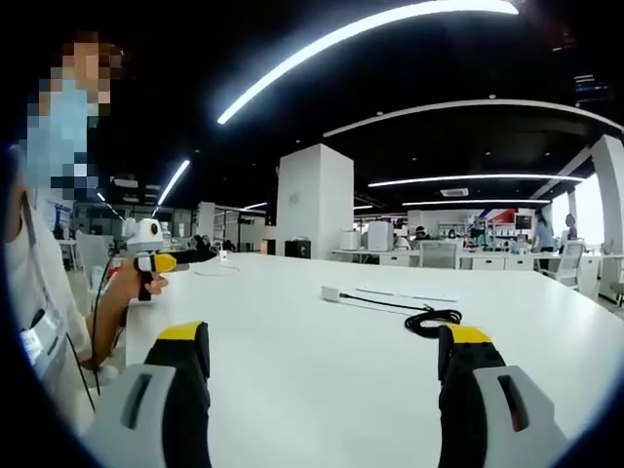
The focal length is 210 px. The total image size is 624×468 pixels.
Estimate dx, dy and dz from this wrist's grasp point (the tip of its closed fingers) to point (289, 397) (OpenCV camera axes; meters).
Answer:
(-0.044, 0.095, 0.021)

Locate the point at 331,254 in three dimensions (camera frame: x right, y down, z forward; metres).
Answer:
(0.142, 0.282, 3.373)

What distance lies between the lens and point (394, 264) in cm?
245.6

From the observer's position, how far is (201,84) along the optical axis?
68.07 inches

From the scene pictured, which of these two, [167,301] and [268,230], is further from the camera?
[268,230]

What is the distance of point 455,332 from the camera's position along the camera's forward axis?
8.2cm

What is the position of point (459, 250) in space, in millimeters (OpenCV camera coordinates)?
(1405, 128, 1793)

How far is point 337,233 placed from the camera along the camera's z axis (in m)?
3.57

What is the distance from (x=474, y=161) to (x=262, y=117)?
430.1cm

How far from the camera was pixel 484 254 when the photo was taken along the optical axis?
1.91 meters

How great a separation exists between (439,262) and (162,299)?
7.356ft

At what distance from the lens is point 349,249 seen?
3.04 m

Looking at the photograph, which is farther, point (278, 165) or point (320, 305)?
point (278, 165)

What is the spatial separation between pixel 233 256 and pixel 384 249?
189.7 cm

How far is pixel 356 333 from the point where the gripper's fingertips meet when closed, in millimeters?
204

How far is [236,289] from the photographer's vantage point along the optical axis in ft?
1.85

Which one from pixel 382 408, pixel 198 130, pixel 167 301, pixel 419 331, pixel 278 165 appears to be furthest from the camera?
pixel 278 165

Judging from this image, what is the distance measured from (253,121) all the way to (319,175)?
1.44 meters

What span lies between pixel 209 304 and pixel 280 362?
27.3 centimetres

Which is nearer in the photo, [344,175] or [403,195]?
[344,175]

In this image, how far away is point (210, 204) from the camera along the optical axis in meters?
5.62

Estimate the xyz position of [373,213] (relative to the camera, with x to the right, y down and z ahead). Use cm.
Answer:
(138.3, -67.5, 551.0)

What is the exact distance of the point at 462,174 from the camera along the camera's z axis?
4.06 metres

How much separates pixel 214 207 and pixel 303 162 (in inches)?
147.97

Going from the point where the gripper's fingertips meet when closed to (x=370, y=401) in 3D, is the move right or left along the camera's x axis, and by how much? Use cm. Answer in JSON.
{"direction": "right", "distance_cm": 3.2}

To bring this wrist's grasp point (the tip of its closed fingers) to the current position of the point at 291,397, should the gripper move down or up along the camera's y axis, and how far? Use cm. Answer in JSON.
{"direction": "down", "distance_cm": 9.4}

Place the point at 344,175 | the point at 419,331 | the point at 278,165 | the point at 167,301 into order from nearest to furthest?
the point at 419,331, the point at 167,301, the point at 344,175, the point at 278,165
